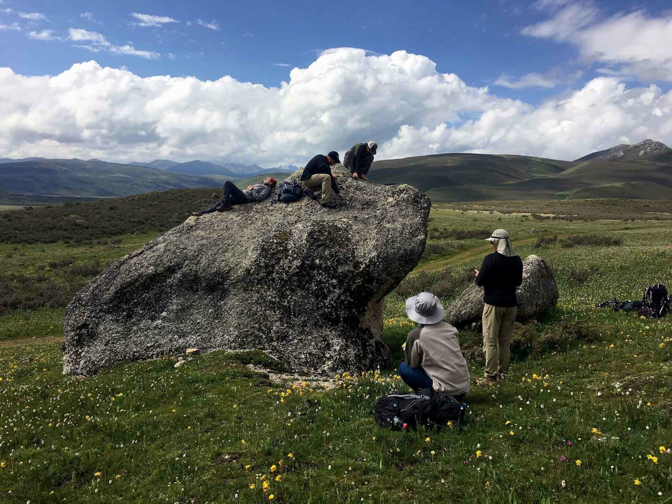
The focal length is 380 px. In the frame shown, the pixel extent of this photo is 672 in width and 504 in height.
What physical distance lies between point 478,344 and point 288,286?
8123mm

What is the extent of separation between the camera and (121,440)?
903 cm

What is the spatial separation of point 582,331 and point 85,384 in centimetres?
1805

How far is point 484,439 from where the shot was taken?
7527 millimetres

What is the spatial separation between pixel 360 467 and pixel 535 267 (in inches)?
607

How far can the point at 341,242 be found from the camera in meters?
16.0

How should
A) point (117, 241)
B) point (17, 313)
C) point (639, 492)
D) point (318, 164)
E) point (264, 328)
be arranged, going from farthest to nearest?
point (117, 241), point (17, 313), point (318, 164), point (264, 328), point (639, 492)

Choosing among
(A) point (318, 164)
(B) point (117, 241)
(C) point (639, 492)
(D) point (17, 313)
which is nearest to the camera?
(C) point (639, 492)

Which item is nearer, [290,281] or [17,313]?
[290,281]

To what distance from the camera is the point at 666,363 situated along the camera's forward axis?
1059 centimetres

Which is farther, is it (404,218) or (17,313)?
(17,313)

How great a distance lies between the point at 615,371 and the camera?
10.9 meters

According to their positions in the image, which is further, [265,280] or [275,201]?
[275,201]

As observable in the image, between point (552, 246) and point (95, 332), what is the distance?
5010 cm

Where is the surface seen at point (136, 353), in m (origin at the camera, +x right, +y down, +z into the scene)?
(-8.04, 4.07, 15.42)

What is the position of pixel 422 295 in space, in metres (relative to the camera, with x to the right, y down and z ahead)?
(1.95, 0.99, 8.66)

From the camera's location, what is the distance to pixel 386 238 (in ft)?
52.1

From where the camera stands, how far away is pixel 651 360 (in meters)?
11.2

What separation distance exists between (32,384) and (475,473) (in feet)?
50.9

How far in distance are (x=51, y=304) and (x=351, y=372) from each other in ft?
117

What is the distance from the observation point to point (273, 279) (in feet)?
52.2

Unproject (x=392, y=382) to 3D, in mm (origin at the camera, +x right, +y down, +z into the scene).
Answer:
(1697, 3891, 11469)

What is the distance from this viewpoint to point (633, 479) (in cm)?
575
